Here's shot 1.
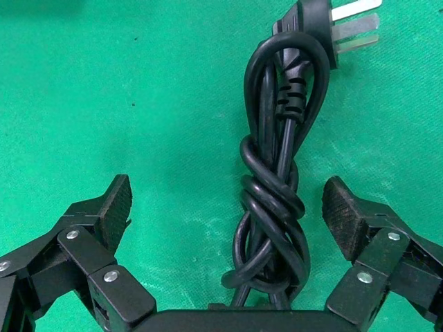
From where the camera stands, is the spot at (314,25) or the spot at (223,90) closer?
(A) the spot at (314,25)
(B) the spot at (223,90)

(A)

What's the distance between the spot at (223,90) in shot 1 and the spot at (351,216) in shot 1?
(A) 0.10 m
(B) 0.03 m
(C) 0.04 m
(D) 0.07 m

(A)

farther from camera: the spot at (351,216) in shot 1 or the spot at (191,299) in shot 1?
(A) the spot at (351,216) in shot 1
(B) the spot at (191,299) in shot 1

(B)

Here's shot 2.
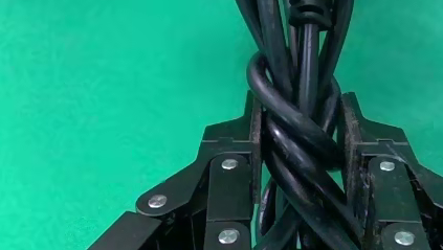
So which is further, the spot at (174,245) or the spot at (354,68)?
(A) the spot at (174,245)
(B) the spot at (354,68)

(B)

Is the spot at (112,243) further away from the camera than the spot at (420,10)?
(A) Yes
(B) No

(B)

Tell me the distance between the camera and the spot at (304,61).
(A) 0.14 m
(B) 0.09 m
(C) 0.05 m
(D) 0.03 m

(A)

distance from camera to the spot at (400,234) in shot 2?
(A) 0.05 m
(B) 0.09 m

(B)

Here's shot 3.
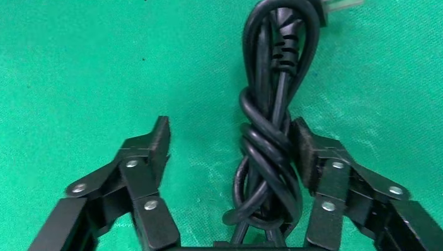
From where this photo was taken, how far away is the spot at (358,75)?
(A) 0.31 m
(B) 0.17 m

(B)

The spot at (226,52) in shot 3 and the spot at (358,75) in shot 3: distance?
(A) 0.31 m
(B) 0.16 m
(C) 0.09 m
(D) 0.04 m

(C)

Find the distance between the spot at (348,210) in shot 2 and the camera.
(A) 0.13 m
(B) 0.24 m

(A)

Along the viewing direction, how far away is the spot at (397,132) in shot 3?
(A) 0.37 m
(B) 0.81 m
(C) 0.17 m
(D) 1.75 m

(C)

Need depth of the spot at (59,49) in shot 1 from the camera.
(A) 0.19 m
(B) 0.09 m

(A)

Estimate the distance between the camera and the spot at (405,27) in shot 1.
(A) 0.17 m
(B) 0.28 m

(A)

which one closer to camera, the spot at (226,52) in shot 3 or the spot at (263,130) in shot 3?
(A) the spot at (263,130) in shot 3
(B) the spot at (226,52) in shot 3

(A)

